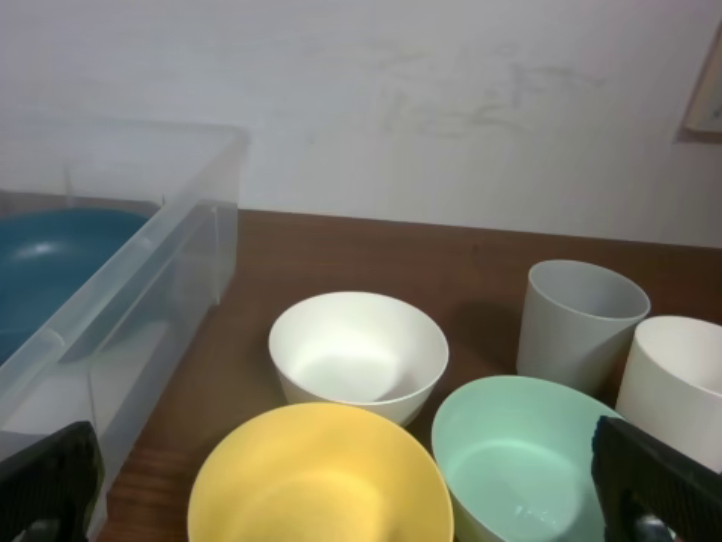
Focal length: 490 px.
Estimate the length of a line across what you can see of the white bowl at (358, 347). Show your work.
Real size ≈ 11.7 cm
Edge pixels: (269, 336), (444, 369)
Apparent size = √((444 − 269)² + (369 − 336)²) = 178 px
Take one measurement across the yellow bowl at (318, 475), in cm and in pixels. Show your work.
Real size ≈ 11.6 cm
Edge pixels: (199, 472), (438, 472)
Apparent size = 438 − 199 = 239 px
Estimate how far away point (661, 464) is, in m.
0.075
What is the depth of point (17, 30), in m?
0.554
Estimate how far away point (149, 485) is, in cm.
27.6
